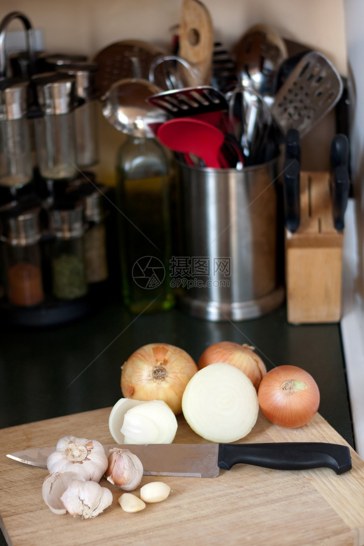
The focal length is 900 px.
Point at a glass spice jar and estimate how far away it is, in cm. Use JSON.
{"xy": [56, 125], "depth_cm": 103.1}
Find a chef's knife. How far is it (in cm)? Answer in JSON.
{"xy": [219, 456], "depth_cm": 80.4}
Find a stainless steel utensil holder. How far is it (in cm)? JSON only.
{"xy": [228, 243], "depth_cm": 105.5}
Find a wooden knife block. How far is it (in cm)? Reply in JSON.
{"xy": [314, 257], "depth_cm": 104.8}
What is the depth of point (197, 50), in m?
1.063
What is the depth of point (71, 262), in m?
1.078
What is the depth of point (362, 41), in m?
1.037
